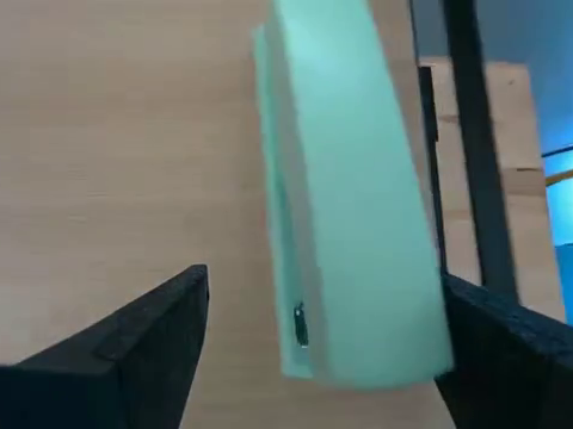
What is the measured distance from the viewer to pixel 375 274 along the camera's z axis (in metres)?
0.085

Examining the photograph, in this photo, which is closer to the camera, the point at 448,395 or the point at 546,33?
the point at 448,395

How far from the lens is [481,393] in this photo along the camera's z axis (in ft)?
0.248

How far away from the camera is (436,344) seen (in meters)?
0.083

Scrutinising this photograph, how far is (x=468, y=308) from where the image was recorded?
79 millimetres

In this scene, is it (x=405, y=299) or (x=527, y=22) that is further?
(x=527, y=22)

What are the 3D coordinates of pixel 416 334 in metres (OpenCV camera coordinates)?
(0.028, 0.026, 0.084)

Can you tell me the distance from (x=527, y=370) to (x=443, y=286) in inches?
1.02

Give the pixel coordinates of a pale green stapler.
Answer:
[344,204]

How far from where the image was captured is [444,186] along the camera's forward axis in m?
0.320

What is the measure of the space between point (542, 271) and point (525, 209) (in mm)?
53

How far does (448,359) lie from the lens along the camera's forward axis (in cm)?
8.3

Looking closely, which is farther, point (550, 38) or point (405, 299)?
point (550, 38)

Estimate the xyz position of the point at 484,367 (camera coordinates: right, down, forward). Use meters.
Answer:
(0.038, 0.029, 0.075)

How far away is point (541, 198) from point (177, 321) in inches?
14.11

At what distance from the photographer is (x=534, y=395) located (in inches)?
2.47

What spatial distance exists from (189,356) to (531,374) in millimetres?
65

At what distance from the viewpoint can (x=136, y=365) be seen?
2.37 inches
